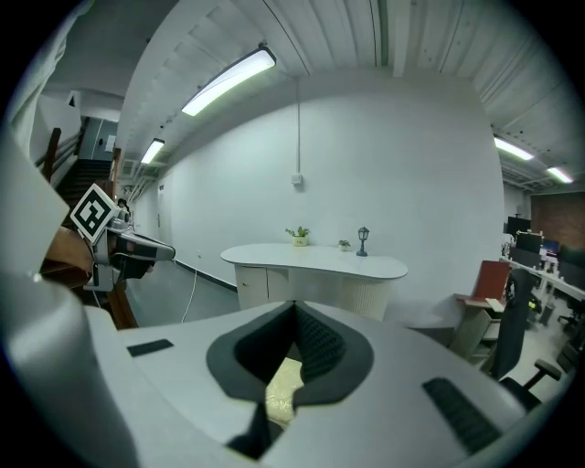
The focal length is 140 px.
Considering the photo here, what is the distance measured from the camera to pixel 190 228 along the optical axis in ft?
6.700

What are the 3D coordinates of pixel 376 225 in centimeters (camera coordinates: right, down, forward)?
(63.9, -6.3, 99.4)

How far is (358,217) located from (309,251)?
48.5 centimetres

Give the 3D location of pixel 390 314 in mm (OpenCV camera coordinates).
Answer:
(848, 722, 971)

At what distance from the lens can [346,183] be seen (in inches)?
41.54

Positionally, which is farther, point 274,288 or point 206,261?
point 206,261

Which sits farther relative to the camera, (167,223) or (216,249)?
(167,223)

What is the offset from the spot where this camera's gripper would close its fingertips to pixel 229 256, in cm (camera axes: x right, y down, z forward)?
(-43.0, 10.3, 76.7)

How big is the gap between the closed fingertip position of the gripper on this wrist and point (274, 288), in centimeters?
84.8

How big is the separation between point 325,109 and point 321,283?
1661mm

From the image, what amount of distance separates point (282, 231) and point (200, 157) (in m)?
1.920

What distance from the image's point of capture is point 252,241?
148.6 cm

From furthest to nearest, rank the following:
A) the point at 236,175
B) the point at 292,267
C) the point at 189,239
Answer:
the point at 189,239 → the point at 236,175 → the point at 292,267

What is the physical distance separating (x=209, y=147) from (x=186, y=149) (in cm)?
90.5

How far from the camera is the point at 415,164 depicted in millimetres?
811

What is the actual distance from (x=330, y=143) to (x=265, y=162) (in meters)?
0.676

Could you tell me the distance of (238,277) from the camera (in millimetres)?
865

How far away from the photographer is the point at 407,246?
0.903 meters

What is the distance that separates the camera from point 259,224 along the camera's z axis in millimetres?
1429

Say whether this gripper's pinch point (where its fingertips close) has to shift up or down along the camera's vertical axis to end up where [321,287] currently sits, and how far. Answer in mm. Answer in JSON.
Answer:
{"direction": "down", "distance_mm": 450}

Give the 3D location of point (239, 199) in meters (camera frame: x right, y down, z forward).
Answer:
(-0.635, -0.389, 1.514)

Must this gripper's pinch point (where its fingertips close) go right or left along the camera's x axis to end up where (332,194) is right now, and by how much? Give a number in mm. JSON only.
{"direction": "right", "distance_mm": 321}

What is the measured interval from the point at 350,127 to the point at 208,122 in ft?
7.419

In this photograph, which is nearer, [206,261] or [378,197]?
[378,197]

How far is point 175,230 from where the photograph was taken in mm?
2347

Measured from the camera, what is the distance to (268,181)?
1345mm

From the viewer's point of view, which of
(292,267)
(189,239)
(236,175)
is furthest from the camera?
(189,239)
